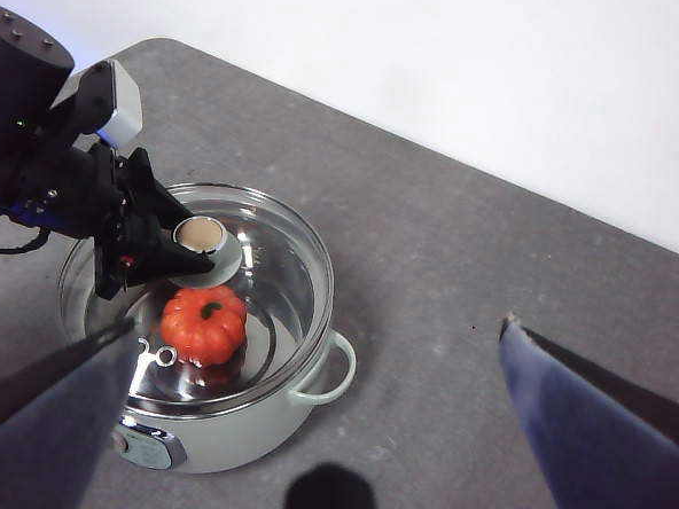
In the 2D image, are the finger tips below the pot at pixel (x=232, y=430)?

No

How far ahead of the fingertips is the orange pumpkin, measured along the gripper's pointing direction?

Roughly 29.5 centimeters

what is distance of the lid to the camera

Roughly 54.1 centimeters

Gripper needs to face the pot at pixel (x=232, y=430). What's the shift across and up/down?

7.0 centimeters left / 22.5 centimeters down

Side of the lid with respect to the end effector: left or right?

Left

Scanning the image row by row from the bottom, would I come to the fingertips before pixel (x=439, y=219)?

Yes

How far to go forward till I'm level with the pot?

Roughly 21.3 centimeters

